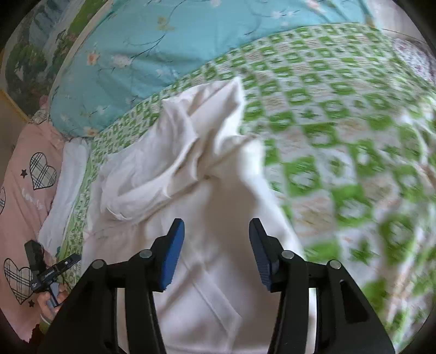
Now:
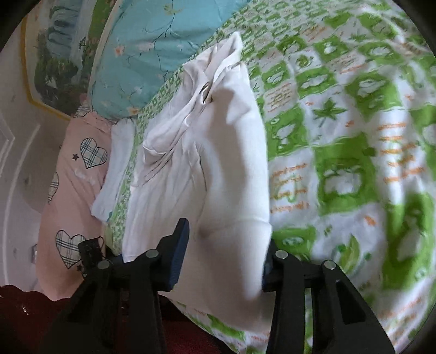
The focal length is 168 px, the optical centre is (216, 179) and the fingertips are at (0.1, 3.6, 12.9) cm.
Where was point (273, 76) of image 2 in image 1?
[300, 175]
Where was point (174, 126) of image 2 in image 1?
[150, 194]
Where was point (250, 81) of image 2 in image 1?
[267, 169]
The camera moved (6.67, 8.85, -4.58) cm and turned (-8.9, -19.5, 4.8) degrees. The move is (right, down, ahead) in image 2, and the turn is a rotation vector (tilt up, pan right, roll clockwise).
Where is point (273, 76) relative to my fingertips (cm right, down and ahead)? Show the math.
Match in image 1: (300, 175)
Lens distortion: large, but it mostly cancels out here
Without the rotation = (300, 175) rotated by (8.9, 19.5, -4.8) degrees = (392, 131)
Disparity in x = 392 − 273 = 119 px
Pixels from centre = 392 − 216 = 176 px
Depth = (focal length × move right − pixels from centre × move ahead) / disparity = (168 × 6.67 − 176 × (-4.58)) / 119 = (1120.56 − (-806.08)) / 119 = 1926.64 / 119 = 16.2 cm
Right of the camera ≈ 6.8 cm
Down from the camera ≈ -12.1 cm
From the fingertips = (right, down, depth) − fingertips = (6.8, -12.1, 16.2) − (0.1, 3.6, 12.9) = (6.7, -15.7, 3.3) cm
Between the fingers? no
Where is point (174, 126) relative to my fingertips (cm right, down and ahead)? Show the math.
Match in image 1: (150, 194)
Lens distortion: too large to triangulate
Depth ≈ 30.3 cm
Right of the camera ≈ -8.0 cm
Down from the camera ≈ -10.0 cm
From the fingertips = (right, down, depth) − fingertips = (-8.0, -10.0, 30.3) − (0.1, 3.6, 12.9) = (-8.1, -13.6, 17.4) cm
Between the fingers? no
